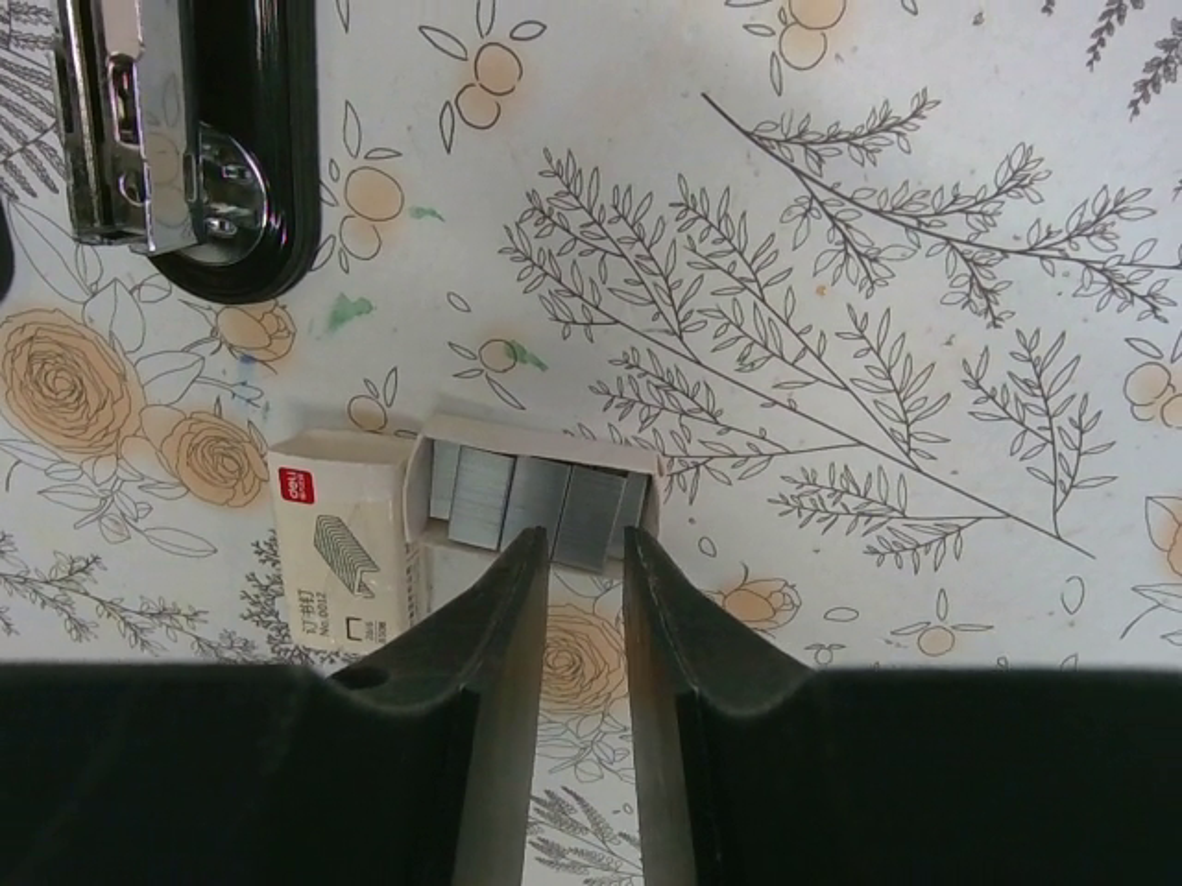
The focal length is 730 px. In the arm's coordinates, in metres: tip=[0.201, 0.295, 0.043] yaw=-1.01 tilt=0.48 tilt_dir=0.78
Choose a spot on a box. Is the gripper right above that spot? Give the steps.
Box: pixel (355, 576)
Spot straight below the gripper: (594, 506)
Error right in the picture ≈ -0.058 m
Error up in the picture ≈ -0.020 m
Picture right, in the arm's axes = (cos(yaw), sin(yaw)) = (cos(-1.01), sin(-1.01)) = (0.532, -0.847)
Picture up, in the arm's axes = (-sin(yaw), cos(yaw)) = (0.847, 0.532)
Move = error right × picture right + error up × picture up = -0.058 × (0.532, -0.847) + (-0.020) × (0.847, 0.532) = (-0.048, 0.038) m
Goal = tip + move = (0.201, 0.295) + (-0.048, 0.038) = (0.153, 0.333) m
Distance to move = √((-0.048)² + 0.038²) = 0.061 m
Lined up (within 0.02 m)? 0.061 ≥ 0.02, so no
